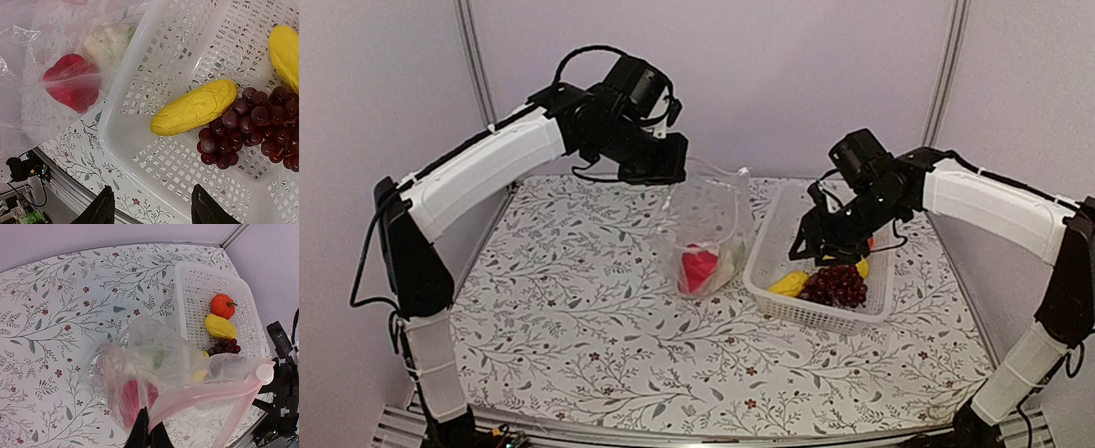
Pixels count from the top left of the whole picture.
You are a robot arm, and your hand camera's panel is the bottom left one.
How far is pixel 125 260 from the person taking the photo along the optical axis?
42.8cm

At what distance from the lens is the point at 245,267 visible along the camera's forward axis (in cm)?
57.9

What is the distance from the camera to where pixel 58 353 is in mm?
315

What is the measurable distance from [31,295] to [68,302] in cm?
11.1

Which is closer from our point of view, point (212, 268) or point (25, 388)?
point (25, 388)

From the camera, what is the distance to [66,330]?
0.333m

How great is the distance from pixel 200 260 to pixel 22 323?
0.597 metres

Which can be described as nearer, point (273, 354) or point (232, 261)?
point (273, 354)

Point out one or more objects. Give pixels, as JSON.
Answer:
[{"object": "zip-top bag", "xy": [155, 359]}]

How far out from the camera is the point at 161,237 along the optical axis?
0.495m

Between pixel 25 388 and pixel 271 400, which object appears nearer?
pixel 25 388

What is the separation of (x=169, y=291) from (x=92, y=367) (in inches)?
11.31

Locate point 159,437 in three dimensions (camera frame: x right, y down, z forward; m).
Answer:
(0.005, 0.047, 0.062)

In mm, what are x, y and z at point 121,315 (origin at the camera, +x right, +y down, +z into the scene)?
(-65, -46, 381)

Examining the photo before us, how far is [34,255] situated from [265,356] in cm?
86.2

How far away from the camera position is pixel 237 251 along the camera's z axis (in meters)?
0.587

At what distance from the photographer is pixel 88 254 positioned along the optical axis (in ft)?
1.313

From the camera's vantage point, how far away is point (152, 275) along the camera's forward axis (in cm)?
43.8
